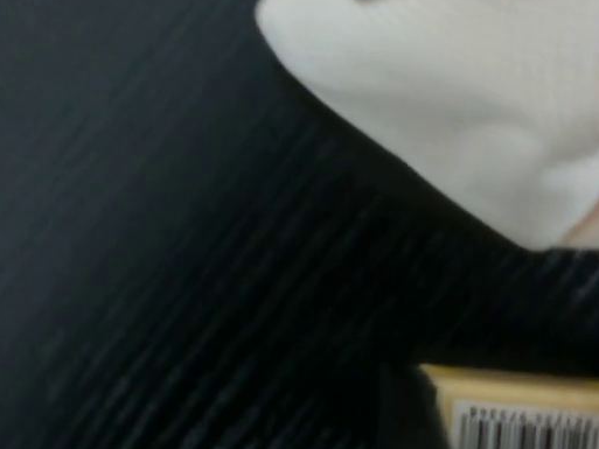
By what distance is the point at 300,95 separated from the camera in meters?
0.14

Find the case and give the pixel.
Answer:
(488, 78)

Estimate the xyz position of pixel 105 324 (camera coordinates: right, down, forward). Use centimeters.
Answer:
(-3.8, 2.0, 13.7)

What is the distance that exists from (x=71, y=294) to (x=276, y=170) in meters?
0.05

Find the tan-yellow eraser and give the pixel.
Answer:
[533, 437]

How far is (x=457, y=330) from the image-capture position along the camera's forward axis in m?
0.13

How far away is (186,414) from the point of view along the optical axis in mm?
137

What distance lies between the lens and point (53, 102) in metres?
0.14

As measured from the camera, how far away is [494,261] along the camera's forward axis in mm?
134

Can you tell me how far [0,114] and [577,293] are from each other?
0.12 meters

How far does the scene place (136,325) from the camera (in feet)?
0.45

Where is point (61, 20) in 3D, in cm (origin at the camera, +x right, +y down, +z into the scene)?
(-4.6, -3.9, 13.6)

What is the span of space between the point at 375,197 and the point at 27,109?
0.07m

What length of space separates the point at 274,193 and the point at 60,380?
5.6 cm

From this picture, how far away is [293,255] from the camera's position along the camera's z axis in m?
0.14

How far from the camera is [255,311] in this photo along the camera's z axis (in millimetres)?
136
